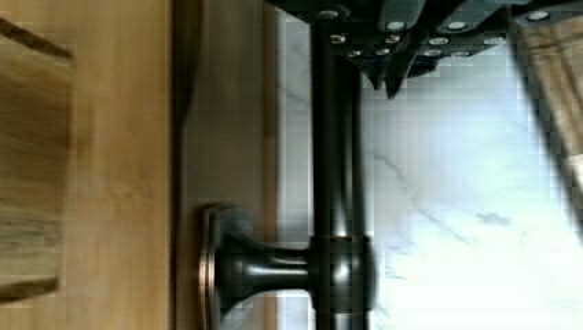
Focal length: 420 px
Under 14 in from the camera, the surface at column 494, row 274? Write 1 for yes and 0 for no.
Answer:
1
Seen from the camera, which is farther off, the surface at column 367, row 96 or the surface at column 561, row 87?
Answer:
The surface at column 367, row 96.
The surface at column 462, row 116: less than 6.1 in from camera? Write 1 for yes and 0 for no.
Answer:
0
Let me know the depth of the surface at column 505, row 278.
Answer:
8.8 in.
What's the depth to the surface at column 446, row 73?
Answer:
9.5 in.
Tell me how far into the scene the surface at column 436, row 270 sits, measured from the camera.
Answer:
9.1 in.
